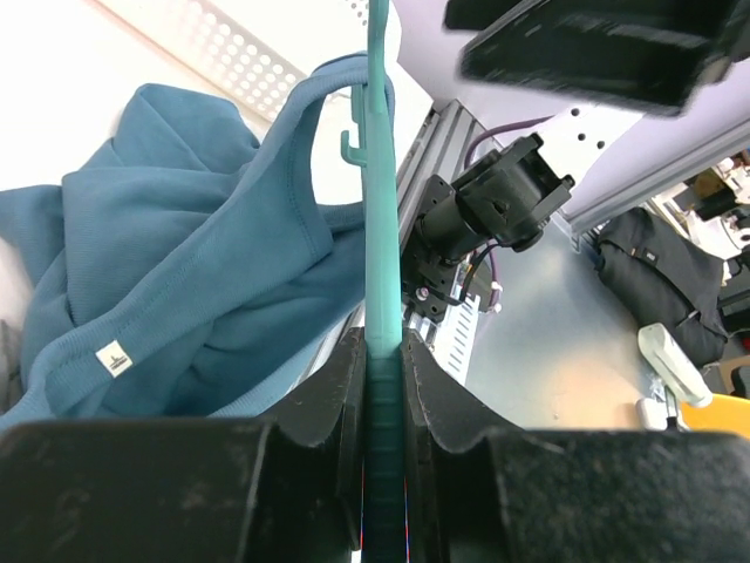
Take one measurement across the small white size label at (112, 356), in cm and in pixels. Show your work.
Physical span ~ 1.5 cm
Opposite edges: (105, 347), (123, 371)
Span in pixels = sqrt((123 - 105)**2 + (371 - 347)**2) = 30 px
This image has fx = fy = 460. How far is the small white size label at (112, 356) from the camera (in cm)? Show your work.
Distance = focal length * physical span / span in pixels = 460 * 1.5 / 30 = 23.0 cm
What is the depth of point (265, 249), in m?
0.255
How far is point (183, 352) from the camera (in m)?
0.244
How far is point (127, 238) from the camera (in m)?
0.252
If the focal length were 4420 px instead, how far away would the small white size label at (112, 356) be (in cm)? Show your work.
Distance = focal length * physical span / span in pixels = 4420 * 1.5 / 30 = 221.0 cm
